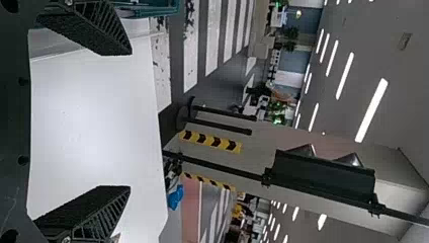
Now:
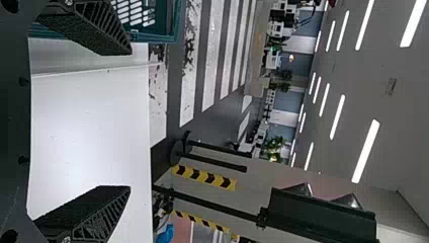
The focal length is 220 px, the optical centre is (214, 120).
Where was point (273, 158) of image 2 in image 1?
[278, 120]
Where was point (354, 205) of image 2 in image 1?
[355, 163]
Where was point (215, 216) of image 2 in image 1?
[221, 176]
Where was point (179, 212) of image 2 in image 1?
[188, 173]
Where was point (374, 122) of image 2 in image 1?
[383, 81]
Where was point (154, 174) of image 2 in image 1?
[163, 140]
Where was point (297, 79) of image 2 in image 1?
[304, 37]
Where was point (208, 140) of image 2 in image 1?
[213, 104]
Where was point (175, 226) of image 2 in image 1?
[185, 186]
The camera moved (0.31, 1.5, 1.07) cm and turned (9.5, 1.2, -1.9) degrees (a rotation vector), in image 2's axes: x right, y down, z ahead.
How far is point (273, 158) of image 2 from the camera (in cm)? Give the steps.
Match in image 1: (278, 120)
Lens distortion: small
With the camera's turn undone = (278, 120) rotated by (-9.5, -1.2, 1.9) degrees = (273, 159)
Disparity in y = 159 - 158 = 1 px, too small to triangulate
Depth by eye ≈ 1109.9 cm
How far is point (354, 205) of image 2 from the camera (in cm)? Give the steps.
Match in image 1: (355, 163)
Lens distortion: small
With the camera's turn undone = (355, 163) rotated by (-9.5, -1.2, 1.9) degrees = (353, 207)
Disparity in y = 207 - 205 = 2 px, too small to triangulate
Depth by eye ≈ 166.7 cm
